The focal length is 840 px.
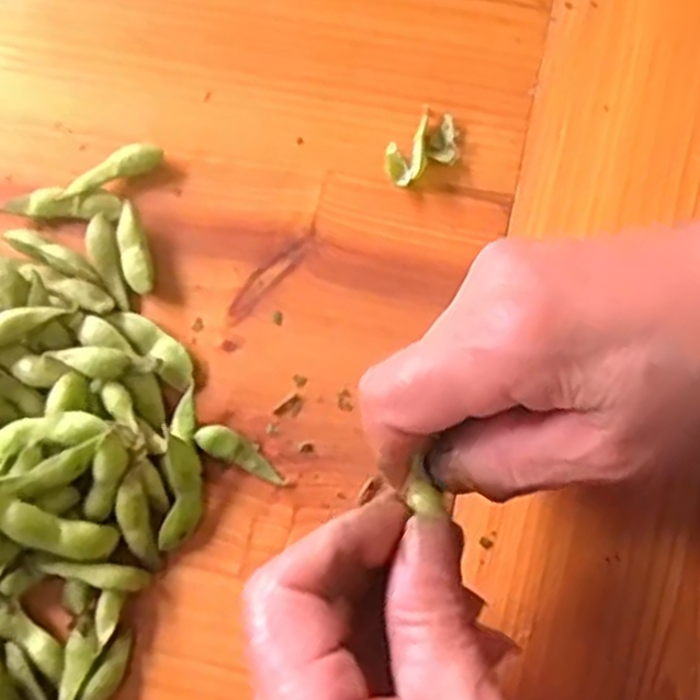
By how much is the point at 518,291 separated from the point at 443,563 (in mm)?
78

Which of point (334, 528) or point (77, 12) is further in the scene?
point (77, 12)

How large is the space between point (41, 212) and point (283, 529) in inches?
6.06

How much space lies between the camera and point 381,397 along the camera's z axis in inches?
8.98

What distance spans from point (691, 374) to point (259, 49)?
0.23 m

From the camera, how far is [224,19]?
1.140ft

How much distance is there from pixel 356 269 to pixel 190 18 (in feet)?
0.42

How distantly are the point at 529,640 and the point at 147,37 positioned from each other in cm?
27.6

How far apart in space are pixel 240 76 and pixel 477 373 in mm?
189

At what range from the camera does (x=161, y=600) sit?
30.3 centimetres

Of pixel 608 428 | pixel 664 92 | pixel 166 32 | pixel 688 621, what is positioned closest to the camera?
pixel 608 428

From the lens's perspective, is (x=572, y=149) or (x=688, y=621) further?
(x=572, y=149)

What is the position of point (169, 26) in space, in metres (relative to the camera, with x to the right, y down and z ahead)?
(-0.073, -0.132, 0.349)

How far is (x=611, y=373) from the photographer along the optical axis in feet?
0.68

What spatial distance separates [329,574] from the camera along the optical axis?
22.1 centimetres

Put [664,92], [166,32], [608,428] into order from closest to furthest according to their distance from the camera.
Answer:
[608,428], [664,92], [166,32]

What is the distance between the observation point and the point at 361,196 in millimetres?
325

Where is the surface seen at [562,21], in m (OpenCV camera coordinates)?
(0.086, -0.134, 0.330)

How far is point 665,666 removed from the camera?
27.9 cm

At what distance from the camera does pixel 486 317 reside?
0.710 ft

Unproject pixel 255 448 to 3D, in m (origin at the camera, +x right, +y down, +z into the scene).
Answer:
(-0.033, 0.035, 0.309)

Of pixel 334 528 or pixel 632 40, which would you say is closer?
pixel 334 528

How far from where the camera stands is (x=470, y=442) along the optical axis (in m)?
0.24
